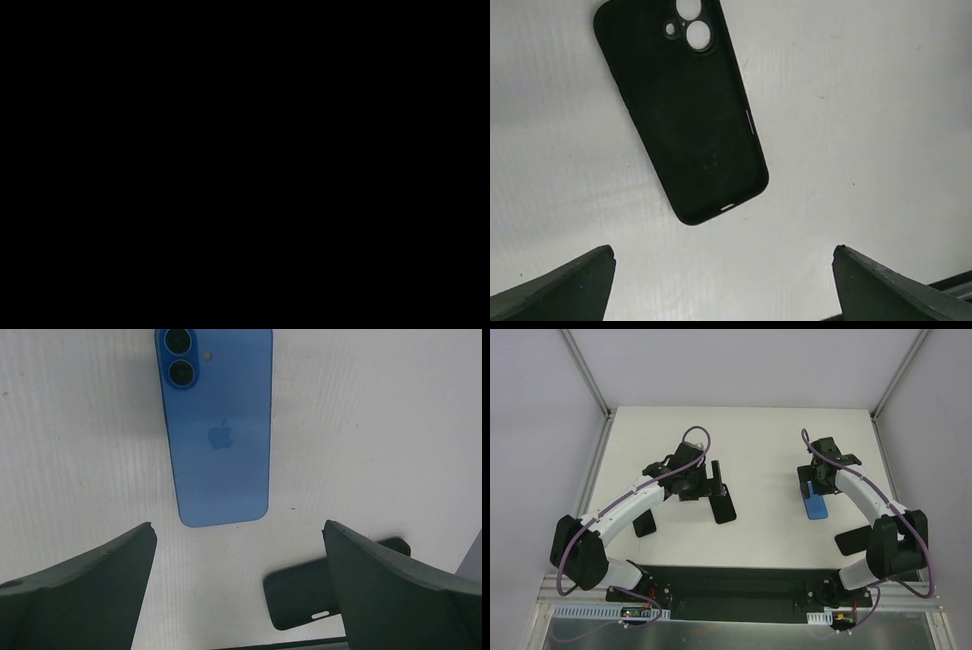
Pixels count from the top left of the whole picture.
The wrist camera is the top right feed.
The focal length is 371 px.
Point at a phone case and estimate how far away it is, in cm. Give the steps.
Position in the image: (682, 111)
Edge pixels: (633, 121), (739, 76)
Apparent size = sqrt((739 - 633)^2 + (121 - 76)^2) = 115 px
Real size ≈ 7.7 cm
Distance from the camera = focal length * real size / apparent size = 371 * 7.7 / 115 = 24.8 cm
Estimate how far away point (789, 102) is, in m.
0.272
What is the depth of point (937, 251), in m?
0.415
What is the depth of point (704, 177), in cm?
26.7
